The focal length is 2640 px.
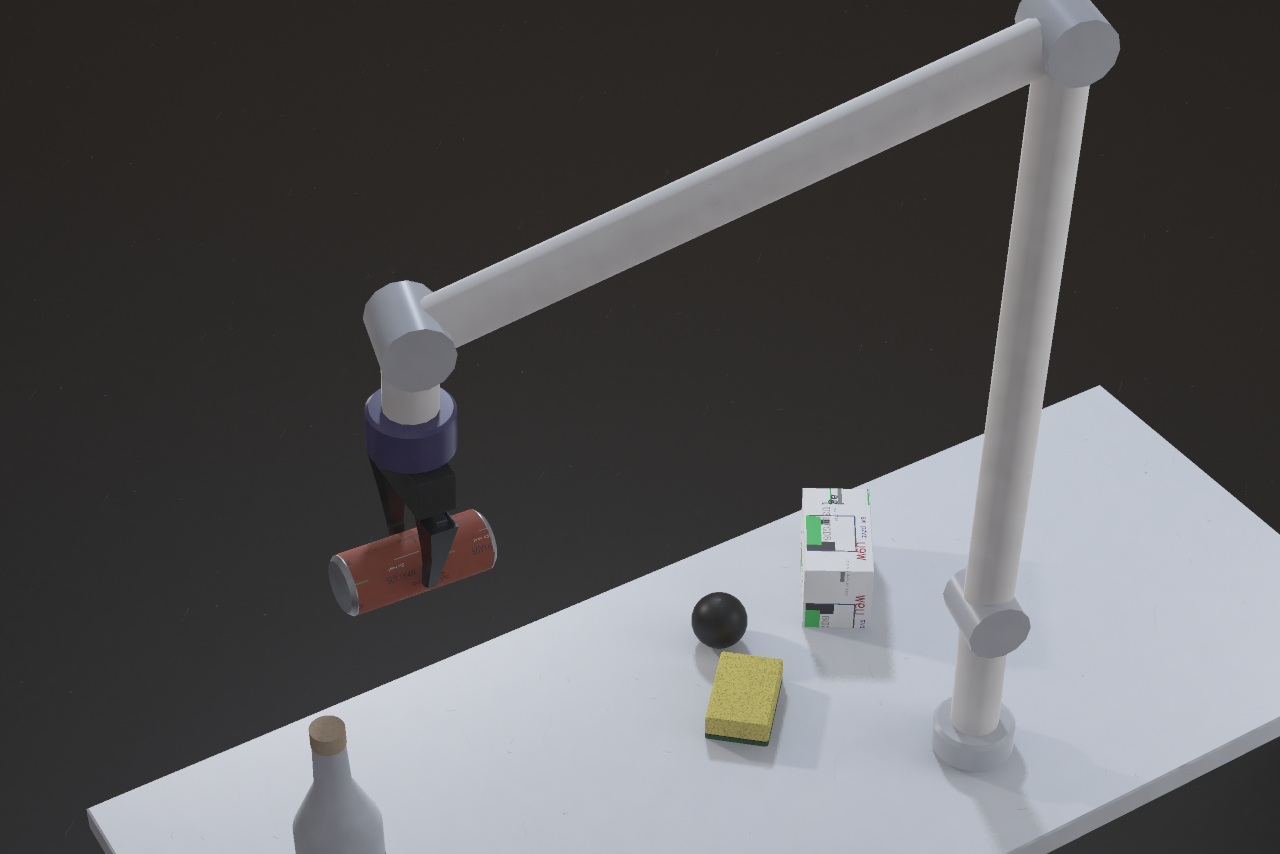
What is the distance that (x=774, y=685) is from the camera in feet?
8.445

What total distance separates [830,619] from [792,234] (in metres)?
1.892

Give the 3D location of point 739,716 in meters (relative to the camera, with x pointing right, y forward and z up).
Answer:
(0.096, 2.542, -0.279)

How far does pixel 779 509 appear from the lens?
3.939 metres

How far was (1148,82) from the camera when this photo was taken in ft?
15.939

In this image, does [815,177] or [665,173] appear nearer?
[815,177]

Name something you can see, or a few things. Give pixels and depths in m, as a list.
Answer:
- ball (719, 620): 2.617 m
- sponge (744, 699): 2.559 m

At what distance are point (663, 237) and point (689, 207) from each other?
31 millimetres

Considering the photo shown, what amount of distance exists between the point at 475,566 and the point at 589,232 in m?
0.330

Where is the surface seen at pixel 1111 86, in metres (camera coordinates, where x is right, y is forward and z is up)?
(0.867, 4.848, 0.626)

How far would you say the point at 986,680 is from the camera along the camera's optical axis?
2.465m

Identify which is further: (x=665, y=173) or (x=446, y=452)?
(x=665, y=173)

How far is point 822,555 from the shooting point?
2646 mm

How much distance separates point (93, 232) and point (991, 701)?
8.033ft

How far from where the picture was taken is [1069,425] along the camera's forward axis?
2927 mm

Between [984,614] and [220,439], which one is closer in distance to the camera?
[984,614]

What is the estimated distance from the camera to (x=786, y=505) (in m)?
3.946

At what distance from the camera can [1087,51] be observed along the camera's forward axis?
202.8cm
